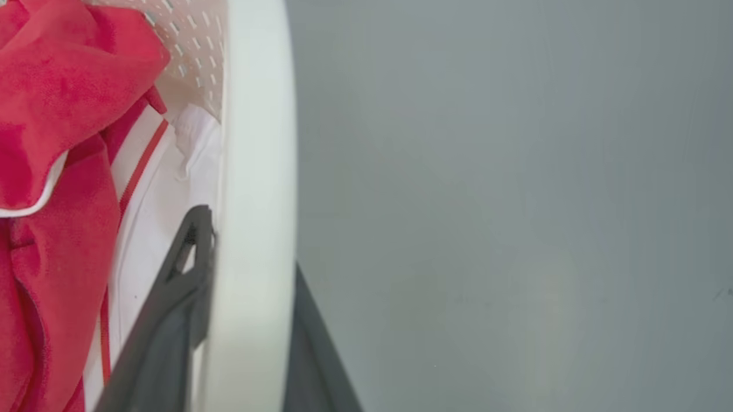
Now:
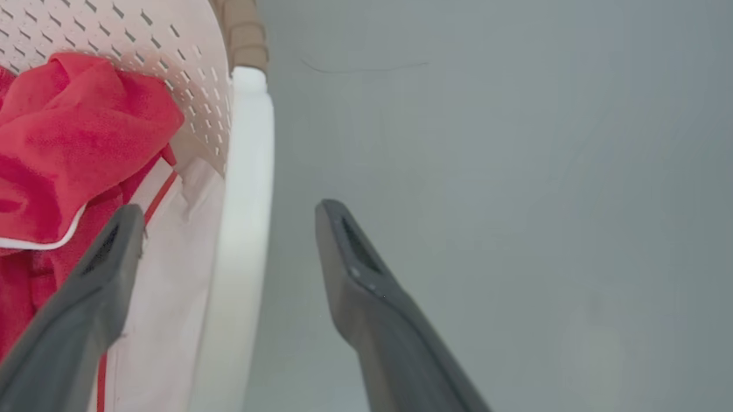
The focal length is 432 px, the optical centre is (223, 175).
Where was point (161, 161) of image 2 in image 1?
[148, 108]
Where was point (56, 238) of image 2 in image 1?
[30, 201]
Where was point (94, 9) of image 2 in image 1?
out of view
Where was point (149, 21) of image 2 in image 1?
out of view
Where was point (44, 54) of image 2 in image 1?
out of view
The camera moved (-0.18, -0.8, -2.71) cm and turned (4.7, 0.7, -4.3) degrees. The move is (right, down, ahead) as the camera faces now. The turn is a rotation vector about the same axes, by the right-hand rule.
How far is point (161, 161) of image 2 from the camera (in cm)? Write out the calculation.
Match in image 1: (148, 108)
Lens distortion: small
With the camera's turn undone = (148, 108) rotated by (-4.7, -0.7, 4.3) degrees = (147, 138)
Disparity in y = 138 - 161 = -23 px
Pixels from centre = 138 - 175 = -37 px
Depth = (focal length * move down - pixels from centre * move ahead) / disparity = (432 * (-0.8) - (-37) * (-2.71)) / (-23) = (-345.6 - 100.27) / (-23) = -445.87 / (-23) = 19.4 cm
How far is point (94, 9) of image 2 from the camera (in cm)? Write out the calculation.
Match in image 1: out of view, so can't triangulate
Depth: about 17.3 cm
